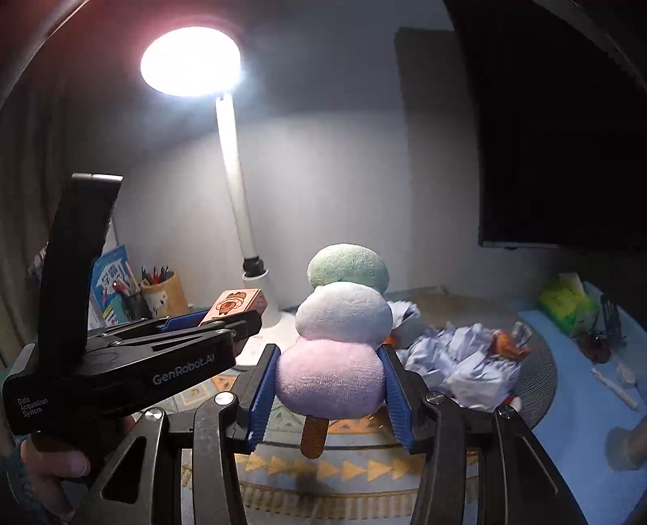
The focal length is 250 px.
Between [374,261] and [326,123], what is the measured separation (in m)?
0.33

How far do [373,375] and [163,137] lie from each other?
0.58 m

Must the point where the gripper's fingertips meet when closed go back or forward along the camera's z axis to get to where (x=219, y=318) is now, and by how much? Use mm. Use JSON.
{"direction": "forward", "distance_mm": 27}

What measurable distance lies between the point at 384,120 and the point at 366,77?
0.294 feet

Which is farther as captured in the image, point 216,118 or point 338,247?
point 216,118

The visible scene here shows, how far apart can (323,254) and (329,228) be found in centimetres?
29.7

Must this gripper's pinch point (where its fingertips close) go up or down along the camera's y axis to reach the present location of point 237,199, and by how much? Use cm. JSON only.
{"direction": "up", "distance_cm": 17.2}

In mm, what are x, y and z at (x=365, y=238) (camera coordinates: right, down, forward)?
(70, -86, 442)

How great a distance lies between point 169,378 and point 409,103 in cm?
47.1

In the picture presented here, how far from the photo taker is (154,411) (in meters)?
0.06

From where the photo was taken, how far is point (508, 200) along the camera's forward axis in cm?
27.7

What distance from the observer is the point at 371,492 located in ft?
0.60

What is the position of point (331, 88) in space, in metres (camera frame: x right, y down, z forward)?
(0.009, -0.338, 0.327)

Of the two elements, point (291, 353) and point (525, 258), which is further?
point (525, 258)

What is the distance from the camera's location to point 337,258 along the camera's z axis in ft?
0.49

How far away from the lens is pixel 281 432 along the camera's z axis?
0.871 feet

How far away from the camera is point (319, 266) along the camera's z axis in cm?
15.1

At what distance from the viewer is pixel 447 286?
46.2 centimetres

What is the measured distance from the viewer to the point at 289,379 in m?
0.10

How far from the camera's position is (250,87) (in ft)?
1.09

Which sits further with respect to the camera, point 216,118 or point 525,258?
point 525,258

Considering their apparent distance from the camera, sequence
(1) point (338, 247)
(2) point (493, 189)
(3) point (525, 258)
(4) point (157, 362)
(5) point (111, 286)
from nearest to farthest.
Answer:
(4) point (157, 362) < (1) point (338, 247) < (2) point (493, 189) < (3) point (525, 258) < (5) point (111, 286)

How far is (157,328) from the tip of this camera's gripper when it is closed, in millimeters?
126

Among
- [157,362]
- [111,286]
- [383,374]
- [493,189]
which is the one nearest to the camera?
[157,362]

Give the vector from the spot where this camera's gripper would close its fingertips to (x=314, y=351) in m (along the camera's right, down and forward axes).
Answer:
(-0.006, -0.007, -0.019)

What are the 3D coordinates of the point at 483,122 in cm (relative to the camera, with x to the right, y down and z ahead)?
(21.6, -22.6, 23.7)

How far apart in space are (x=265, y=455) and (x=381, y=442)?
0.13 meters
